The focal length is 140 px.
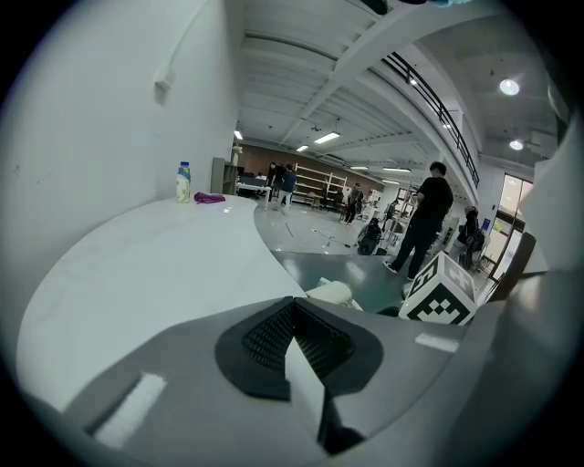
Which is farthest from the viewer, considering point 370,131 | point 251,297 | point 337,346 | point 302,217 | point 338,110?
point 302,217

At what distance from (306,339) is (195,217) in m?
0.54

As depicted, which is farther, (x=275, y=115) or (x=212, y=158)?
(x=275, y=115)

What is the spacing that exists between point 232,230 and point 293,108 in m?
3.46

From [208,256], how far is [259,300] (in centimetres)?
15.9

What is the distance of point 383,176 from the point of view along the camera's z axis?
4555mm

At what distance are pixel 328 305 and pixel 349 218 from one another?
558.3cm

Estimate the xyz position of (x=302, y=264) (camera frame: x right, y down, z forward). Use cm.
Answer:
(15.5, 44.2, 172.5)

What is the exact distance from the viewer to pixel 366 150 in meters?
3.79

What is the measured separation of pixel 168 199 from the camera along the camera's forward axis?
1.901 ft

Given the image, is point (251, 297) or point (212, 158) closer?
point (251, 297)

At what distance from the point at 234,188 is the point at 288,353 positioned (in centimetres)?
240.2

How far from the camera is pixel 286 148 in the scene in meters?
4.84

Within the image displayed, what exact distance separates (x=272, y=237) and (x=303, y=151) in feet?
12.65

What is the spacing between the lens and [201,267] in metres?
0.24

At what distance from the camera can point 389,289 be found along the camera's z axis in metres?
1.50

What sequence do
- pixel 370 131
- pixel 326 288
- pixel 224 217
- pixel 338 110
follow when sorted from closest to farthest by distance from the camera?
pixel 326 288 < pixel 224 217 < pixel 338 110 < pixel 370 131

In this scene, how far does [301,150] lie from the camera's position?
4829mm

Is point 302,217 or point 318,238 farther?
point 302,217

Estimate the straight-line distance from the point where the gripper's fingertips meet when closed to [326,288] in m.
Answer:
0.18

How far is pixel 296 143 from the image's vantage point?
4.85 metres

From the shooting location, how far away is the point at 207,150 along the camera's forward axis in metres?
1.08

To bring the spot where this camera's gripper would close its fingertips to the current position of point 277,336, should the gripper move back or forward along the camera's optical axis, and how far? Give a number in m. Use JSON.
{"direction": "back", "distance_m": 0.029}

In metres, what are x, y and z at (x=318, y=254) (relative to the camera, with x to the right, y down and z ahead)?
(0.415, 0.382, 2.026)

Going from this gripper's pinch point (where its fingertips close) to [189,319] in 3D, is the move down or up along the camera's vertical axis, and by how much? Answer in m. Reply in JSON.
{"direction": "down", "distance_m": 0.070}

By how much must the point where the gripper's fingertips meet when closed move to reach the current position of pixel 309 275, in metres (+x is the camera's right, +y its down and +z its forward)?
(0.216, 0.483, 1.421)

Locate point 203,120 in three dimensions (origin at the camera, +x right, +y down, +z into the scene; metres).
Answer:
(-0.699, -0.883, 0.828)
